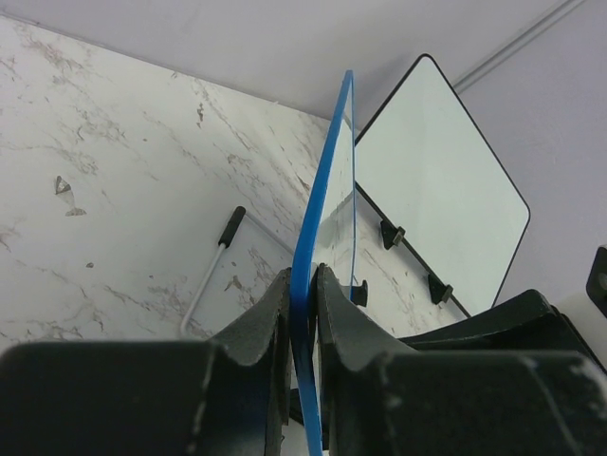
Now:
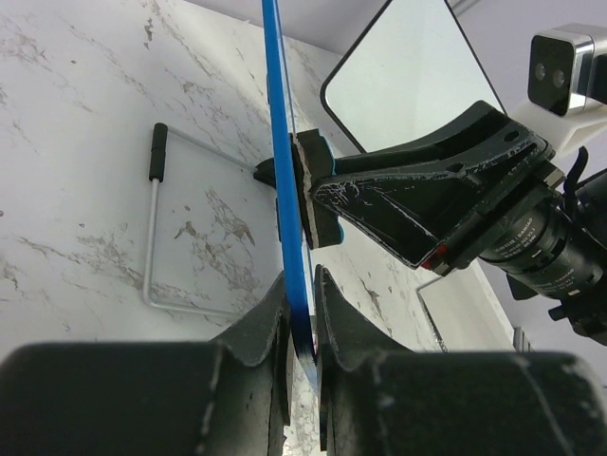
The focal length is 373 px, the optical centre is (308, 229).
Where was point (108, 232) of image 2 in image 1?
[172, 283]
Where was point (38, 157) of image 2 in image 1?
[119, 218]
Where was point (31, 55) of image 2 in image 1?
[115, 136]
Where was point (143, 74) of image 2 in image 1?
[197, 148]
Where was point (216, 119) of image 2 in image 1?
[255, 185]
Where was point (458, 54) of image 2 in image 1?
[463, 127]
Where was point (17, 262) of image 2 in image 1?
[103, 307]
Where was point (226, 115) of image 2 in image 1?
[262, 182]
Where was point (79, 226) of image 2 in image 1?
[149, 277]
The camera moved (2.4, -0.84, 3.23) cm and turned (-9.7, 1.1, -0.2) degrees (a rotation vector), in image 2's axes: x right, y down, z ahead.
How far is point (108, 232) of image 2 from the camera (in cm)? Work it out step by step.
Match in image 1: (172, 283)
Lens distortion: small
With the camera's turn undone = (172, 283) rotated by (9.7, -1.1, 0.2) degrees = (165, 219)
Parallax in x = 165 − 108 = 57 px
Pixels from centre = 165 − 308 = -143 px
Depth = (focal length × move right − pixels from centre × move ahead) / parallax = (373 × 2.4 − (-143) × 3.23) / 57 = (895.2 − (-461.89)) / 57 = 1357.09 / 57 = 23.8 cm
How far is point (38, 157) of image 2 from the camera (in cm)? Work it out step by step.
Match in image 1: (119, 218)
Lens distortion: small
With the camera's turn undone = (119, 218) rotated by (9.7, -1.1, 0.2) degrees = (106, 153)
Parallax in x = 106 − 38 = 68 px
Pixels from centre = 106 − 308 = -202 px
Depth = (focal length × move right − pixels from centre × move ahead) / parallax = (373 × 2.4 − (-202) × 3.23) / 68 = (895.2 − (-652.46)) / 68 = 1547.66 / 68 = 22.8 cm
